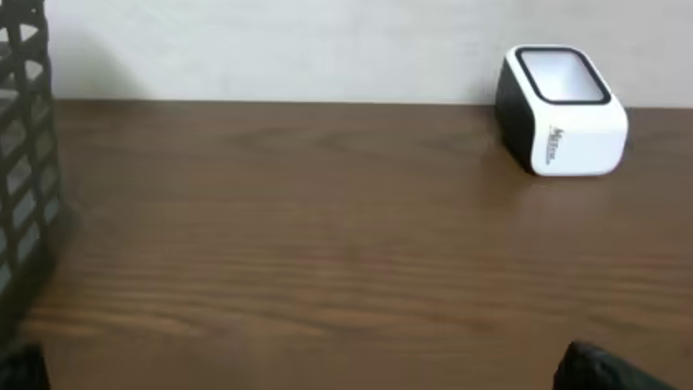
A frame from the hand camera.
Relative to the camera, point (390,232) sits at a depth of 41.8 cm.
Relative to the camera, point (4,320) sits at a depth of 28.3 cm.
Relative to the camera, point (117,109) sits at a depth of 56.7 cm.
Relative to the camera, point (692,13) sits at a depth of 61.1 cm.
